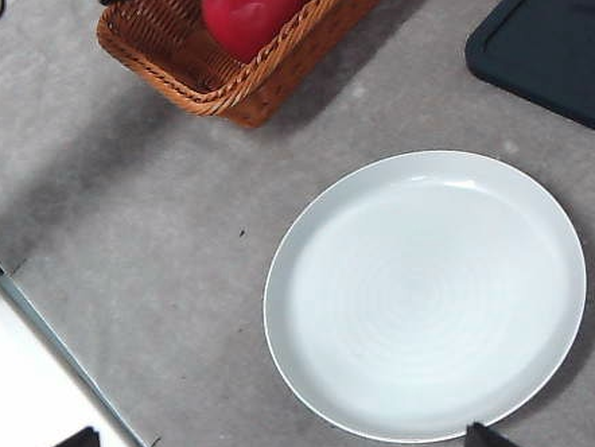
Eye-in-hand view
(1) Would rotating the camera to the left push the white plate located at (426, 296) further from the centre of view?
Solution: yes
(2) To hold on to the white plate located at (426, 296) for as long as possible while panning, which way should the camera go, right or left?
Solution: right
